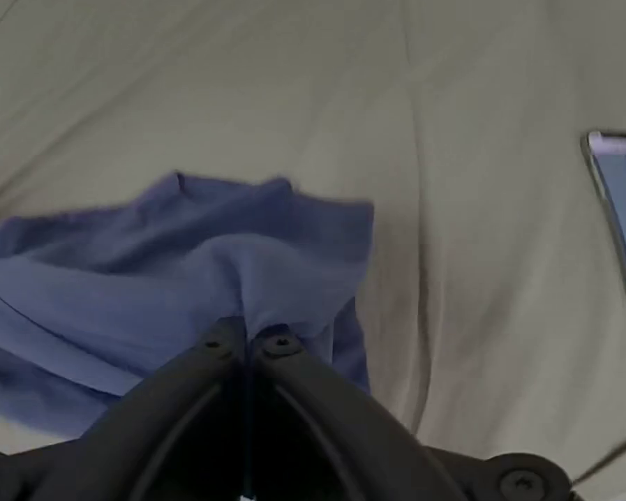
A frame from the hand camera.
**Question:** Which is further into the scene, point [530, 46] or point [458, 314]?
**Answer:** point [530, 46]

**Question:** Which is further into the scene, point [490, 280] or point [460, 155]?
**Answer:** point [460, 155]

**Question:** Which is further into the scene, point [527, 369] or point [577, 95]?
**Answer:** point [577, 95]

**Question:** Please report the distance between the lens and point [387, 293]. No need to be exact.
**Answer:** roughly 23 centimetres

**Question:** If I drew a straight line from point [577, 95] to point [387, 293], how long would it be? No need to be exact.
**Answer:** roughly 25 centimetres

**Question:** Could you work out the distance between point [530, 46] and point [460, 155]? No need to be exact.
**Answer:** roughly 16 centimetres

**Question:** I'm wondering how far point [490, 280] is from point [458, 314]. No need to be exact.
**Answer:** roughly 3 centimetres

